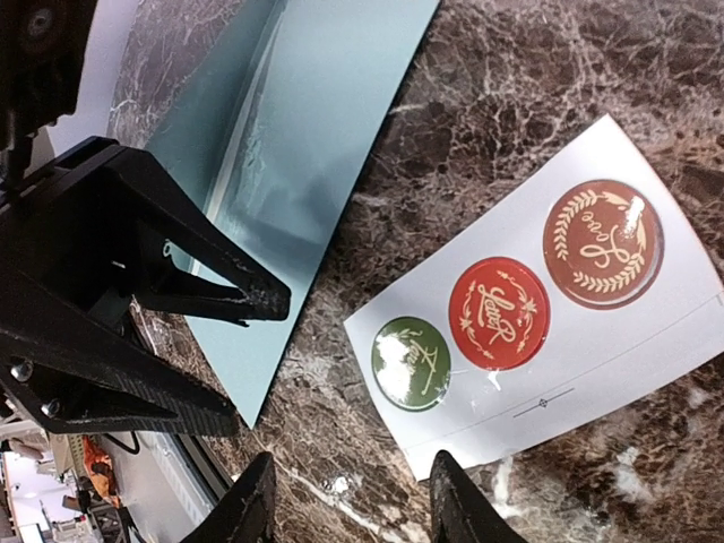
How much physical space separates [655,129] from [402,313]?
96 millimetres

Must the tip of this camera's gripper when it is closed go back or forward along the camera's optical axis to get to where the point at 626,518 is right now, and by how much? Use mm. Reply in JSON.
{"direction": "back", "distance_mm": 18}

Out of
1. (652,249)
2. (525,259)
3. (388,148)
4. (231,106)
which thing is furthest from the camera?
(231,106)

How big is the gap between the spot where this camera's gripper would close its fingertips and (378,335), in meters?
0.053

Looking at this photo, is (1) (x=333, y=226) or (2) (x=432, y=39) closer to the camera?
(2) (x=432, y=39)

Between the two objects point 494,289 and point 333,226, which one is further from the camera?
point 333,226

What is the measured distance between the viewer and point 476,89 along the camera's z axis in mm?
105

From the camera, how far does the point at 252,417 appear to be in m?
0.194

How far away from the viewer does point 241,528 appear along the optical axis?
0.200 feet

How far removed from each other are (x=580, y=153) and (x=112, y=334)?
12.7 centimetres

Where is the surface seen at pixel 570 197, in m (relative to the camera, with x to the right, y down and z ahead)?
(0.058, -0.020, 0.090)

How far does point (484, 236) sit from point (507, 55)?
5.6 centimetres

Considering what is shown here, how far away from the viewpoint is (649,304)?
0.076 meters

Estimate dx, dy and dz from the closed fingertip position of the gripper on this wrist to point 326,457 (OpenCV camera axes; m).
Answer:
(-0.012, 0.031, 0.066)

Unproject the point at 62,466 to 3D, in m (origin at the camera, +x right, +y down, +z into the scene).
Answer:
(-0.634, 0.426, 0.612)

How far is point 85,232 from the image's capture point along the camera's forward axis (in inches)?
4.42

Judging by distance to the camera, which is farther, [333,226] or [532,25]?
[333,226]

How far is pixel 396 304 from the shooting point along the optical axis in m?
0.130

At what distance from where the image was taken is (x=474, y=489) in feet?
0.234

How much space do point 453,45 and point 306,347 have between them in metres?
0.131

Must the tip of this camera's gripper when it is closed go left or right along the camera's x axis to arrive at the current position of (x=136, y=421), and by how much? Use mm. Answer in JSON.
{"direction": "left", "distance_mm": 63}

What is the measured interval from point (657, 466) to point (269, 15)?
0.804 feet

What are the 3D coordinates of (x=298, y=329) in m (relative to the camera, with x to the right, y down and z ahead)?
(-0.023, 0.025, 0.167)

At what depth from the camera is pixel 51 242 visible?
0.095 m

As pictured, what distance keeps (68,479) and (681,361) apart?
375.4 cm

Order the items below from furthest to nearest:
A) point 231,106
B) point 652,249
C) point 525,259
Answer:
point 231,106 → point 525,259 → point 652,249

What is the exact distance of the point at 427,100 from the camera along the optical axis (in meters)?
0.118
